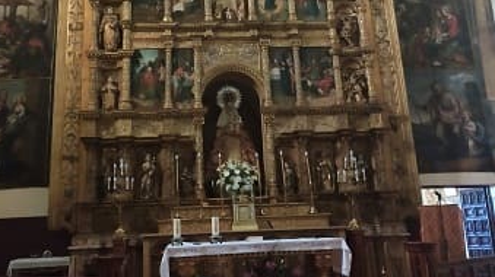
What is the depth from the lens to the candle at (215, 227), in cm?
849.2
